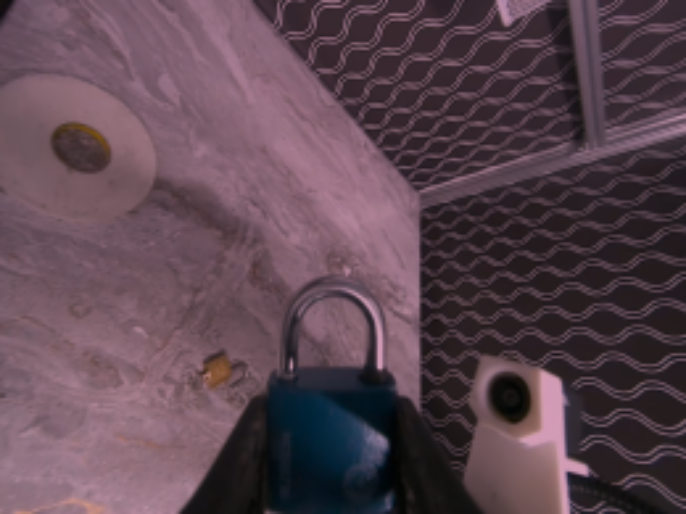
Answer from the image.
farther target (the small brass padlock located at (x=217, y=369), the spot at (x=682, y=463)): spot at (x=682, y=463)
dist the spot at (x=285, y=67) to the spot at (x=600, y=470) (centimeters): 79.0
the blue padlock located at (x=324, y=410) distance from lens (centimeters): 8.5
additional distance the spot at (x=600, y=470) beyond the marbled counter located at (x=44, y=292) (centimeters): 28.5
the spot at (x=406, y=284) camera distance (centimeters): 71.8
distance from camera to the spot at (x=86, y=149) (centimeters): 25.7
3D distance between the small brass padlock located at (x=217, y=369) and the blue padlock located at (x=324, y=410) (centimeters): 27.8
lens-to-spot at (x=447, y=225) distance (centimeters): 85.2
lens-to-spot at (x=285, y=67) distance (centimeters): 49.3
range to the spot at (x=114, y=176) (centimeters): 27.0
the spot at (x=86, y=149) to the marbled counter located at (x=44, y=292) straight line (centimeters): 11.7
